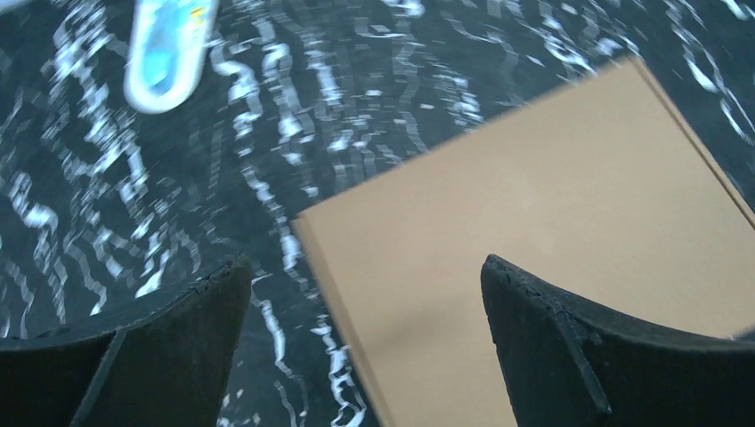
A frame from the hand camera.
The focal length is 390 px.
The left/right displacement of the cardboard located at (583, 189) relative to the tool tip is 14 cm to the right.
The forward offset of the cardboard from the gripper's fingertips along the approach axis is 9 cm.
